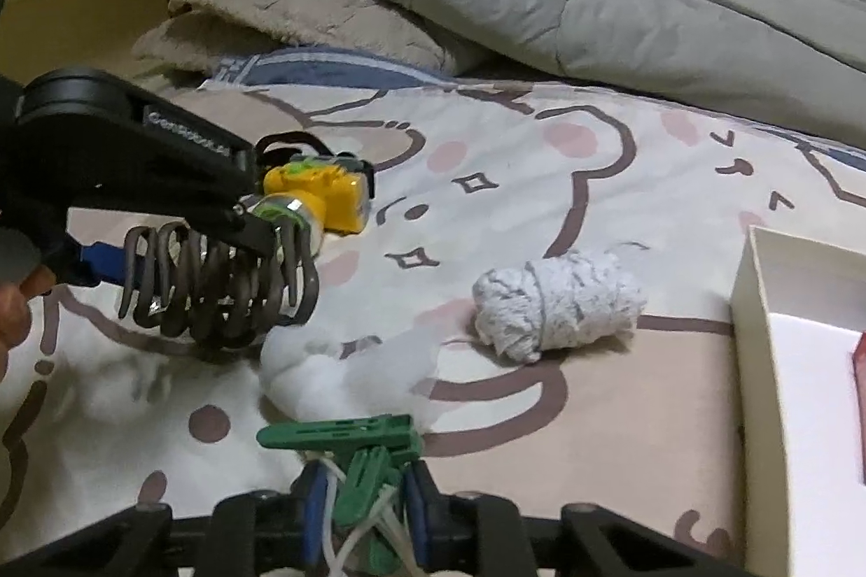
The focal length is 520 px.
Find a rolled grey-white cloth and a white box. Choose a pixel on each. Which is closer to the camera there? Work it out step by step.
Rolled grey-white cloth: at (561, 305), depth ≈ 21.7 cm
White box: at (750, 348), depth ≈ 19.0 cm
Comparison: 19.0 < 21.7
Closer: white box
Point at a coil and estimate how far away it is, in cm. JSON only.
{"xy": [218, 291], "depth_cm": 23.5}
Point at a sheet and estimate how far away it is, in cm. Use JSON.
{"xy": [603, 404], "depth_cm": 21.0}
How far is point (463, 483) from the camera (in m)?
0.193
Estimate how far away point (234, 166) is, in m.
0.166
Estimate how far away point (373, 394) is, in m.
0.188
